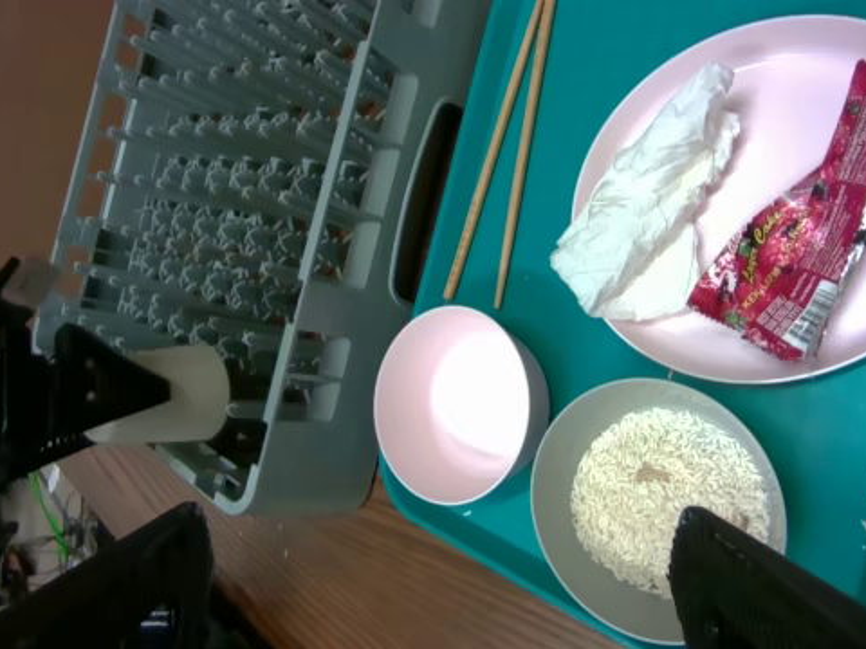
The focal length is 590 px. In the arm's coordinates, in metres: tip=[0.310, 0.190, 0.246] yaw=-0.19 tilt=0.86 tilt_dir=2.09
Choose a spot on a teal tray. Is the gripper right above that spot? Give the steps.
Teal tray: at (863, 415)
Going straight down, the gripper lands at: (738, 470)
Gap right in the image ≈ 0.052 m
Gap up in the image ≈ 0.025 m
Image right, in the arm's axes = (cos(yaw), sin(yaw)) = (cos(-0.19), sin(-0.19)) = (0.982, -0.189)
Image up, in the arm's axes = (-sin(yaw), cos(yaw)) = (0.189, 0.982)
Move = gap right × image right + gap up × image up = 0.052 × (0.982, -0.189) + 0.025 × (0.189, 0.982) = (0.056, 0.015) m
Goal = tip + move = (0.310, 0.190) + (0.056, 0.015) = (0.366, 0.205) m
Distance to move = √(0.056² + 0.015²) = 0.058 m
Lined up (within 0.02 m)? 0.058 ≥ 0.02, so no
